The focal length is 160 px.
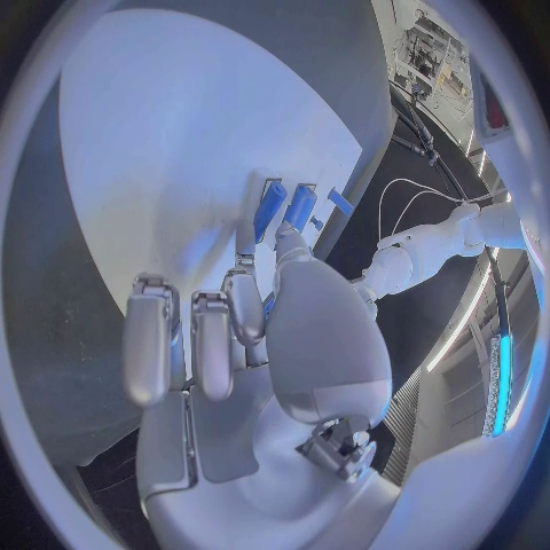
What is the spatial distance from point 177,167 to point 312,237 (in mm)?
278

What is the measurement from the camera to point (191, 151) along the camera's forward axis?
0.07 m

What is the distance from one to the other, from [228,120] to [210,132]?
0.01 meters

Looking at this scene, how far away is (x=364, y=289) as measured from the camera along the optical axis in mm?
339

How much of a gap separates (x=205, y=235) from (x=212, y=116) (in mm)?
66

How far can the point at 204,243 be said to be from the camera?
0.367 ft

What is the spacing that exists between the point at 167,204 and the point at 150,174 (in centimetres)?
1.8

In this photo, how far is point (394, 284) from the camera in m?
0.29

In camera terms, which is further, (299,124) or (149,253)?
(299,124)

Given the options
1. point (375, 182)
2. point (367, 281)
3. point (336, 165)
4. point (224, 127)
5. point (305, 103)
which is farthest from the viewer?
point (375, 182)

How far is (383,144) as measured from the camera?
368 mm

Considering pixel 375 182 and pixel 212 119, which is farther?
pixel 375 182

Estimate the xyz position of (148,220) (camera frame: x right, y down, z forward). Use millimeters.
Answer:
(-67, -24, 68)

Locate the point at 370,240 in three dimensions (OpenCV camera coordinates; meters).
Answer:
(0.474, -0.129, 0.626)

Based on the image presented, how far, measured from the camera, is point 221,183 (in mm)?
92

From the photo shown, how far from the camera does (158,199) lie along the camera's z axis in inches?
2.62

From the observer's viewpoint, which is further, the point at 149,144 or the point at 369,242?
the point at 369,242

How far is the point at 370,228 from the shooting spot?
24.15 inches

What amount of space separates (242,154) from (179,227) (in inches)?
2.20

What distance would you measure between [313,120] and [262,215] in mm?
90

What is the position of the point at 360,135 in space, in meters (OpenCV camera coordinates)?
(0.159, -0.195, 0.201)

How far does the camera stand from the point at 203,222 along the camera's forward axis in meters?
0.10

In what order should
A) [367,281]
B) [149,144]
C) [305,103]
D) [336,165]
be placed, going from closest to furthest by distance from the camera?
[149,144], [305,103], [336,165], [367,281]
